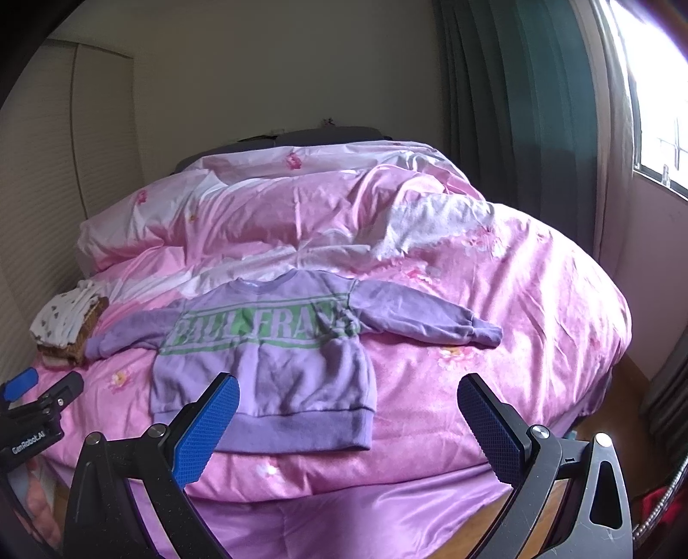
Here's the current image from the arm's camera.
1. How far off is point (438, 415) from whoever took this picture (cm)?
Approximately 31.7 centimeters.
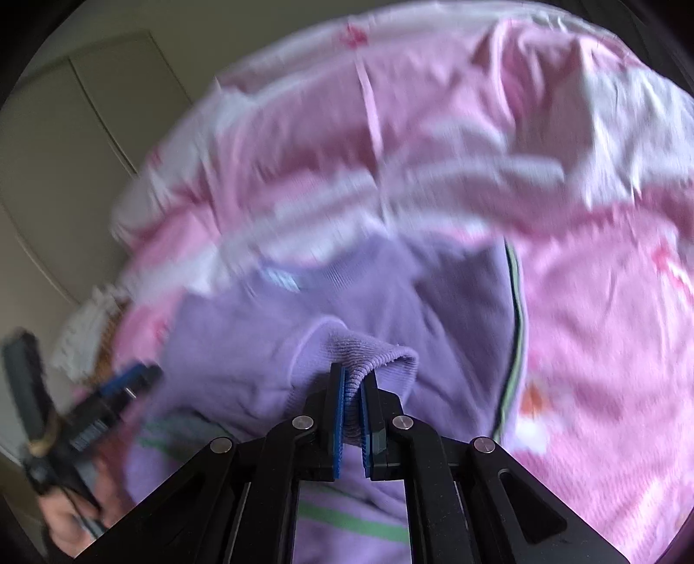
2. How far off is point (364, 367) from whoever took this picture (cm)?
Approximately 11.1 centimeters.
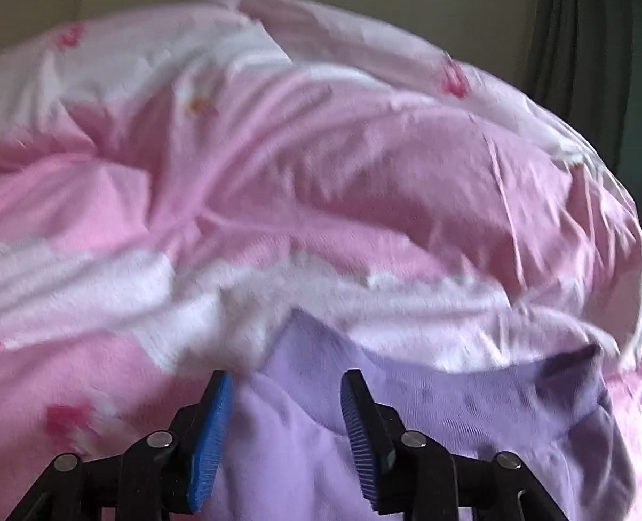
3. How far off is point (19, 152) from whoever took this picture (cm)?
Approximately 28.4 centimeters.
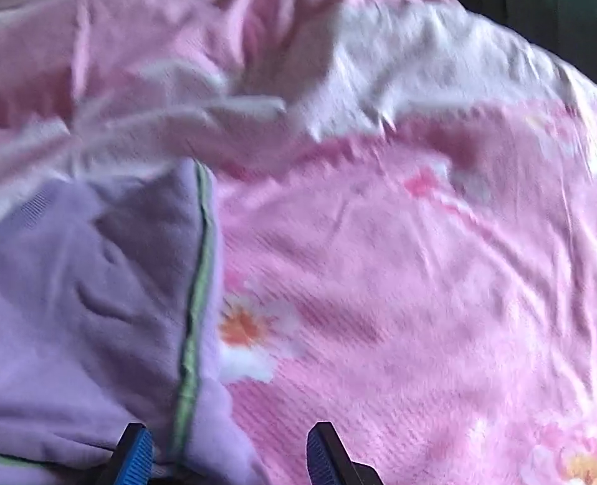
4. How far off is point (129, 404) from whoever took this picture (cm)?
Approximately 12.8 centimeters.
